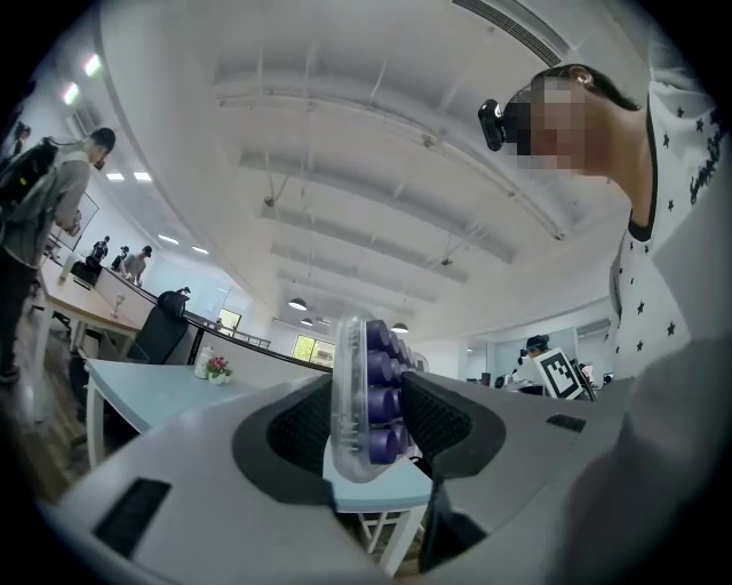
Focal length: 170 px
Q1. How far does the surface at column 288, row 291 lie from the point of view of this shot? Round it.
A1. 6.3 meters.

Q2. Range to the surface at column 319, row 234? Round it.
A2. 3.9 meters.

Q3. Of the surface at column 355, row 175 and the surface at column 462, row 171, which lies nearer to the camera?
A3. The surface at column 462, row 171.

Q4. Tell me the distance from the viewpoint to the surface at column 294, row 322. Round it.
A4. 6.1 meters.

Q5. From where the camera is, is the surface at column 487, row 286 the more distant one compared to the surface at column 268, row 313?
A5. No.

